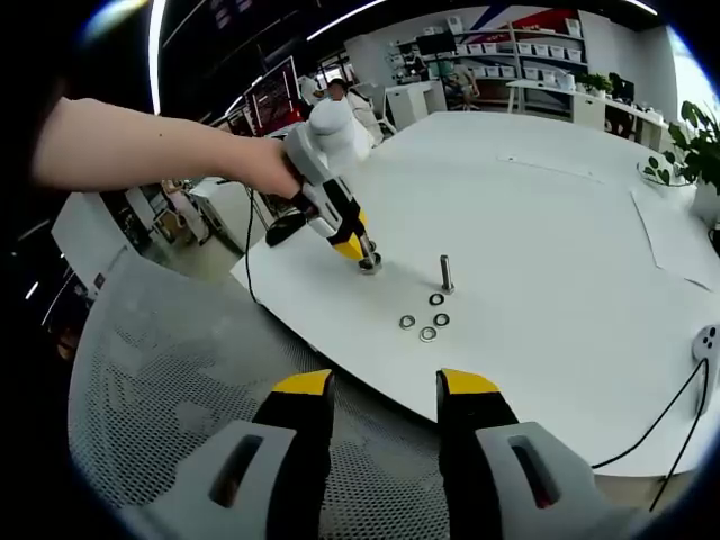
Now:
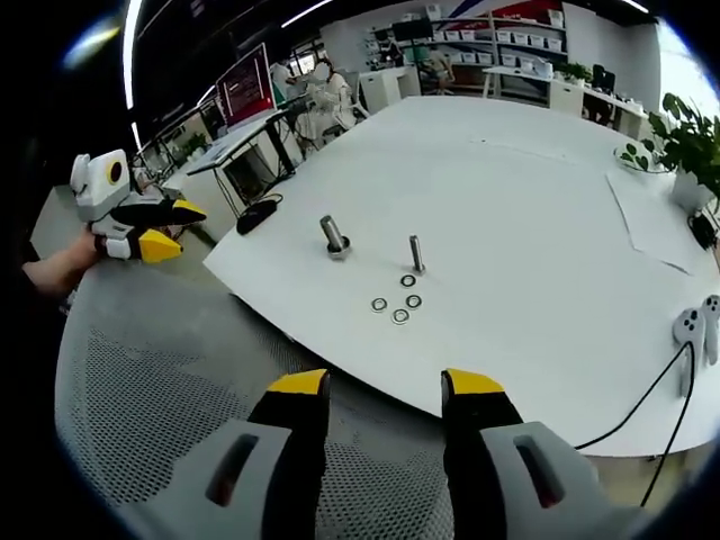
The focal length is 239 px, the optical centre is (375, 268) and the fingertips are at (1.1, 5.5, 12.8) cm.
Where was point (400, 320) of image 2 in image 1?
[428, 338]
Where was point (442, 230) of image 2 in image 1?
[469, 247]
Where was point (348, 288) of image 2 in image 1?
[376, 305]
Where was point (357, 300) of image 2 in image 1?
[385, 317]
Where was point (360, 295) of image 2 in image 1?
[388, 312]
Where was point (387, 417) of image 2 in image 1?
[408, 434]
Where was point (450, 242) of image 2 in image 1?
[479, 261]
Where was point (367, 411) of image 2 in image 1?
[389, 426]
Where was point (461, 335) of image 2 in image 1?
[487, 354]
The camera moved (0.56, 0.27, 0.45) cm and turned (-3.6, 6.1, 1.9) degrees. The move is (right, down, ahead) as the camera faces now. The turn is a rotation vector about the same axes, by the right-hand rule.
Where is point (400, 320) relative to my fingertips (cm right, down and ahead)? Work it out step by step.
Same point in image 1: (428, 338)
Lens distortion: small
With the camera's turn undone = (428, 338) rotated by (3.6, -6.1, -1.9) degrees = (403, 320)
Shift in x = 403 - 400 = 3 px, too small to triangulate
Depth: about 26.7 cm
Right of the camera = (x - centre x) * depth / focal length = (400 - 375) * 26.7 / 239 = 2.8 cm
Down from the camera = (y - centre y) * depth / focal length = (320 - 268) * 26.7 / 239 = 5.8 cm
Offset = (right, down, depth) - fingertips = (2.8, 5.8, 26.7) - (1.1, 5.5, 12.8) = (1.7, 0.3, 13.9) cm
Between the fingers? no
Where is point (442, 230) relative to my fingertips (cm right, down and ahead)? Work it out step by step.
Same point in image 1: (469, 247)
Lens distortion: small
With the camera's turn undone = (469, 247) rotated by (3.6, -6.1, -1.9) degrees = (440, 230)
Shift in x = 440 - 442 = -2 px, too small to triangulate
Depth: about 34.0 cm
Right of the camera: about 9.9 cm
Down from the camera: about -5.7 cm
Offset = (right, down, depth) - fingertips = (9.9, -5.7, 34.0) - (1.1, 5.5, 12.8) = (8.8, -11.2, 21.2) cm
Between the fingers? no
